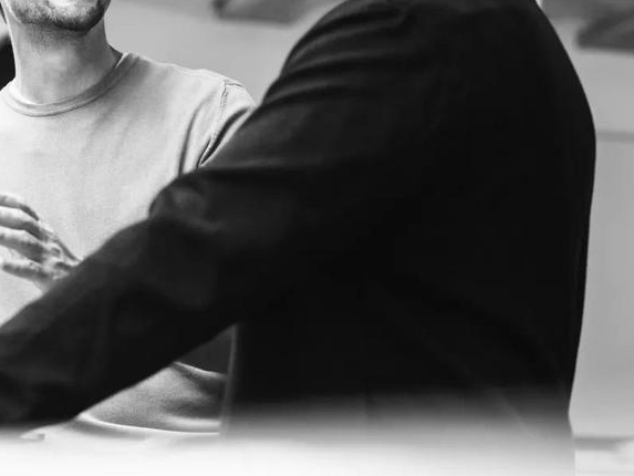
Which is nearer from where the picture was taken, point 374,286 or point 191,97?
point 374,286

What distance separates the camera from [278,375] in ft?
4.61

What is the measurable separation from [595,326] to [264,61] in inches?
77.9

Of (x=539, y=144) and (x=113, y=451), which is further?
(x=113, y=451)

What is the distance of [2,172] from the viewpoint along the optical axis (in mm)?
2118

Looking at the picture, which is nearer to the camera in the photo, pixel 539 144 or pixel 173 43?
pixel 539 144

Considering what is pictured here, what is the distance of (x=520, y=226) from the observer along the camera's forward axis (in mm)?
1376

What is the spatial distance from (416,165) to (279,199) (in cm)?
11

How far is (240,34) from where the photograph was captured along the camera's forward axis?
7952 mm

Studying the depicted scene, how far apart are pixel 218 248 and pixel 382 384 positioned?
0.17 metres

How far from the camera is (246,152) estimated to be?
1321 millimetres

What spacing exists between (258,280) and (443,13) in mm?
251

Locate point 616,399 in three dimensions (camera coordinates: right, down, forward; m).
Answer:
(1.40, 0.75, 8.20)

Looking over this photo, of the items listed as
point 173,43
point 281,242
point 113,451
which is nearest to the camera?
point 281,242

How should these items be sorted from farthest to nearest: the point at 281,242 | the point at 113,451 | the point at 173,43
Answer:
the point at 173,43 → the point at 113,451 → the point at 281,242

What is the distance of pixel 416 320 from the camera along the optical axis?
53.8 inches

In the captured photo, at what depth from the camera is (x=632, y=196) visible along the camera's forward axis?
8323 millimetres

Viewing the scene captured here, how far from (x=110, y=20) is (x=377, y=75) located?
685 cm

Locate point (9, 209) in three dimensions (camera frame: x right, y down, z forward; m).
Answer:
(-0.31, -0.03, 1.76)

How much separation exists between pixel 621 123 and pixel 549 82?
7086 mm

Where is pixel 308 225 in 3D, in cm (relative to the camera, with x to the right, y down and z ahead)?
(-1, -1, 131)

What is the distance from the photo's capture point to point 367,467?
100 centimetres

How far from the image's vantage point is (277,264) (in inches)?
51.6
